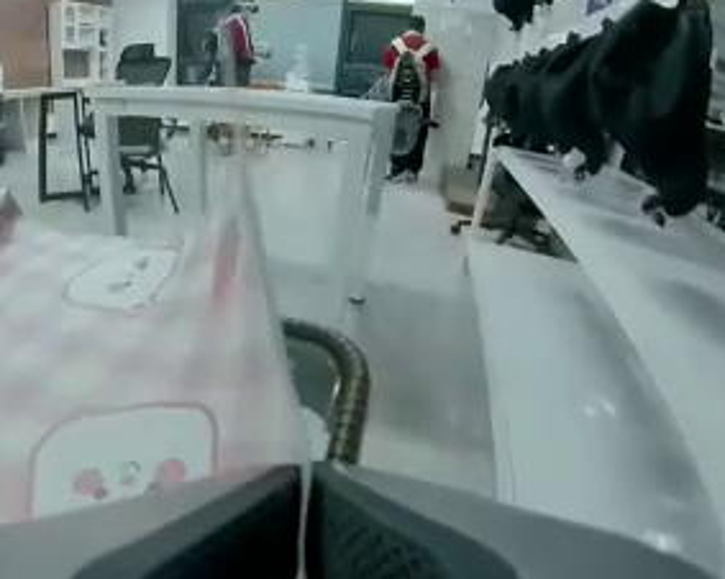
Estimate the camera's range to point (288,295). Answer in a sentence.
Answer:
It's about 1.55 m away.
Find the distance between point (318,213) and point (288,295). Tell me briefly.
Answer:
Around 1.06 m.
Can you tell how far point (482,393) is from the camera? Answer in a sentence.
Answer:
It's about 1.18 m away.
For the log: distance between point (154,185) and point (206,470)? Tell me briefly.
Answer:
Somewhere around 2.91 m.
Estimate the distance between the camera and point (441,108). Tell me briefly.
Answer:
Somewhere near 4.00 m.
Tell me which of point (154,185) and point (206,470) is more distant from the lens. Tell me briefly.
Answer:
Looks like point (154,185).
